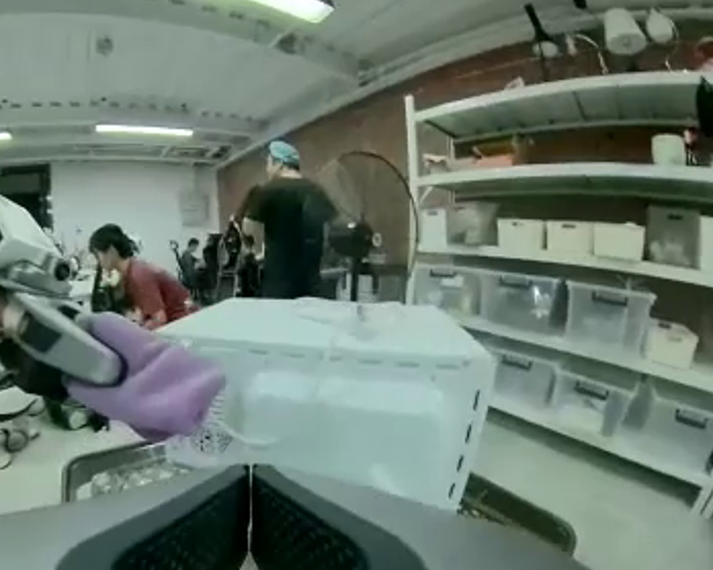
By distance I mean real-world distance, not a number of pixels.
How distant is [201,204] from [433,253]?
165.66 inches

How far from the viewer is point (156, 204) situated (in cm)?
421.7

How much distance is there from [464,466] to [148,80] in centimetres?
402.7

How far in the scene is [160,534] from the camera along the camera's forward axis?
0.047 meters

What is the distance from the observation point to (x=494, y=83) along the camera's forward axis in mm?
2191

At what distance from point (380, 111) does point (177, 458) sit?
325.3cm

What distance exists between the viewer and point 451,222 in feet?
6.311

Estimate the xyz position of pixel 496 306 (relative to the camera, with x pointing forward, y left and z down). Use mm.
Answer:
(1764, -788, 109)

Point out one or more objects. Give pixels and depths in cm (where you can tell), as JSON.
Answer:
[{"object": "cloth", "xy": [150, 378], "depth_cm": 16.0}, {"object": "glass", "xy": [351, 417]}]

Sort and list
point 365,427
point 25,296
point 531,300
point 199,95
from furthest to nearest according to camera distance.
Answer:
point 199,95 > point 531,300 > point 365,427 > point 25,296

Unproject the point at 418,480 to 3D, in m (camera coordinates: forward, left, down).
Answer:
(0.354, -0.090, 0.238)

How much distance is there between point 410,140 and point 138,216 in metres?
4.239

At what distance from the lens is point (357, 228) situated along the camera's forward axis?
1.465 meters

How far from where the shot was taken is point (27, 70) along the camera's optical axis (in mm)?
1519

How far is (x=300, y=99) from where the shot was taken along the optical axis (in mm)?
3689

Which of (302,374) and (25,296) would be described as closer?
(25,296)

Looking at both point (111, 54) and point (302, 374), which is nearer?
point (302, 374)

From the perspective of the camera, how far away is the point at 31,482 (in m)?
0.272
